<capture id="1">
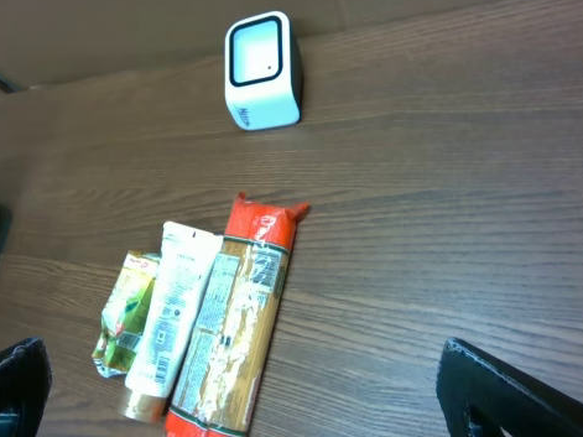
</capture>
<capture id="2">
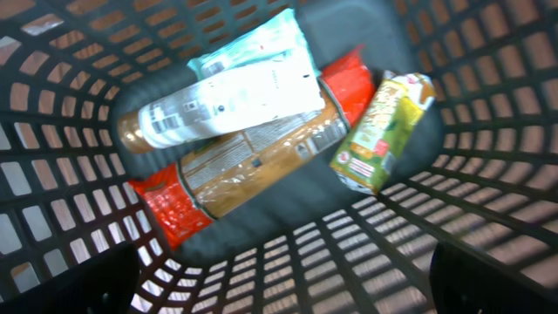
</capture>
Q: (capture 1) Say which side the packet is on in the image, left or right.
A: left
